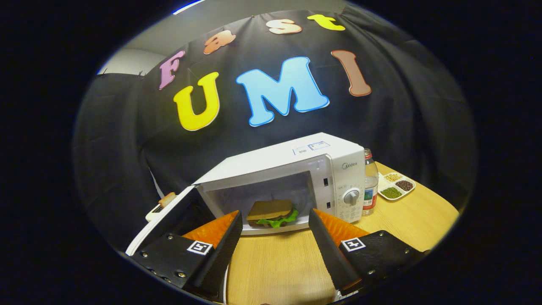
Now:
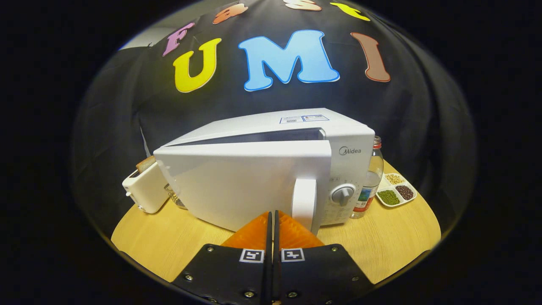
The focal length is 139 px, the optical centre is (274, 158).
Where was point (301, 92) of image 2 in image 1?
[299, 120]
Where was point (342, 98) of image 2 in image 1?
[334, 120]
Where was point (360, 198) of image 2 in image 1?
[365, 198]
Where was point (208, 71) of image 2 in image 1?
[212, 109]
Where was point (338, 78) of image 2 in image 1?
[328, 102]
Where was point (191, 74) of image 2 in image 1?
[195, 112]
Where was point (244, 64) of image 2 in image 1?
[245, 100]
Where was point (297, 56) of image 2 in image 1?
[290, 88]
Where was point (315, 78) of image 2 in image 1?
[309, 106]
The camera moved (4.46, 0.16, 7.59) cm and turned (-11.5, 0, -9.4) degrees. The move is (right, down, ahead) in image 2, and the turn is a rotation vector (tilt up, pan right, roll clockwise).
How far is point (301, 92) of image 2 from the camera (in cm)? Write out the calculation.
In image 1: (299, 120)
Lens distortion: too large to triangulate
Depth ≈ 43.0 cm
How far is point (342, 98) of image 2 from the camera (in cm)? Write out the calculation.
In image 1: (334, 120)
Lens distortion: too large to triangulate
Depth ≈ 41.4 cm
